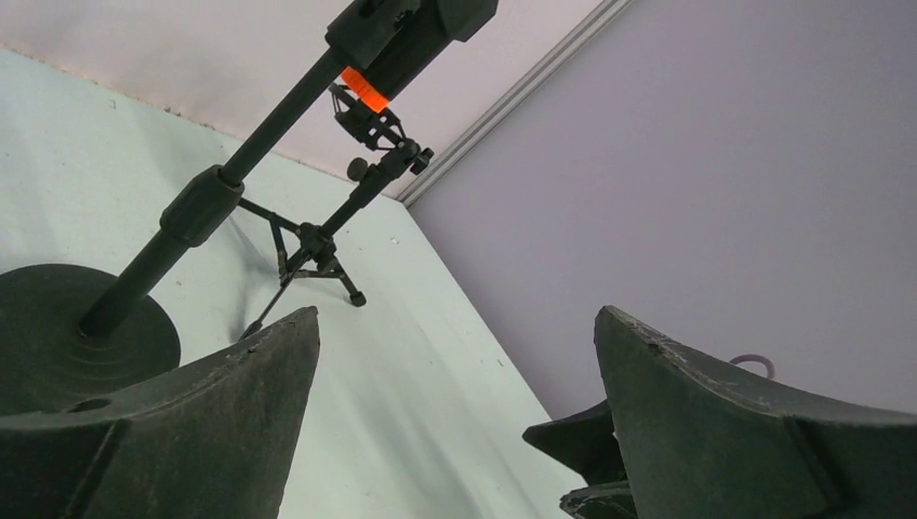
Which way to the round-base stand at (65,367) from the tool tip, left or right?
Left.
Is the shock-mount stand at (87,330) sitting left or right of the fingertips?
Left.
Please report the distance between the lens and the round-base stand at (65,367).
9.7 in.
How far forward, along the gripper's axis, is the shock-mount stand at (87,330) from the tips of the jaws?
2.3 in.
